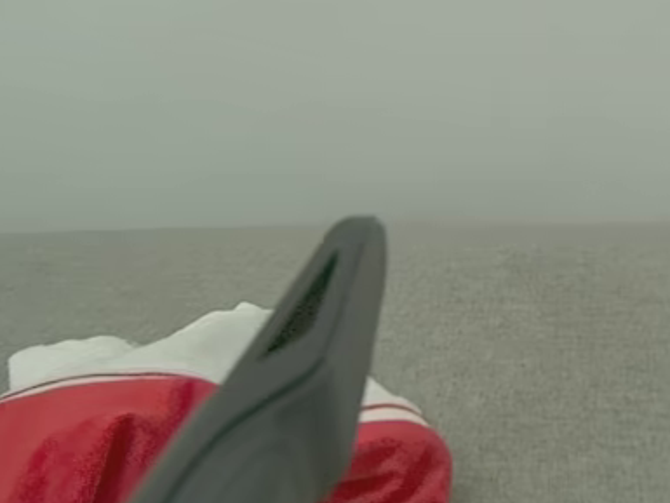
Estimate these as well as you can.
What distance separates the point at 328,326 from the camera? roughly 9.5 centimeters
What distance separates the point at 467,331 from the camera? roughly 38.4 centimeters
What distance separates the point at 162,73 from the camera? roughly 74.3 centimeters
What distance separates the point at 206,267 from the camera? roughly 49.8 centimeters
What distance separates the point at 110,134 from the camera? roughly 78.8 centimeters
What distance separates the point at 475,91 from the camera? roughly 66.1 centimeters
